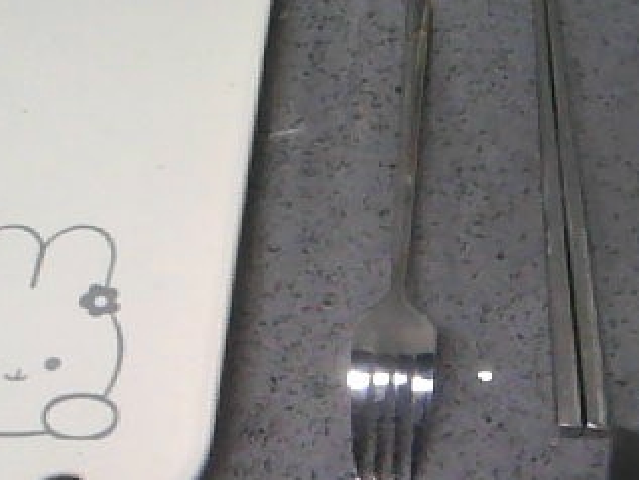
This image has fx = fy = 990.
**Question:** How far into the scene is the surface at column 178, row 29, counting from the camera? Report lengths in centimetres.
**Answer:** 36.1 centimetres

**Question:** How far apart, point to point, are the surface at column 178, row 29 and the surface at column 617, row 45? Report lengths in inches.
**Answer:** 6.1 inches

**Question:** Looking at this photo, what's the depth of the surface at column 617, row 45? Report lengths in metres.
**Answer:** 0.349 metres

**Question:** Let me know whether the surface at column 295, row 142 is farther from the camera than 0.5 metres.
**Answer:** No

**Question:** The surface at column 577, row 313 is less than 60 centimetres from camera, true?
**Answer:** Yes

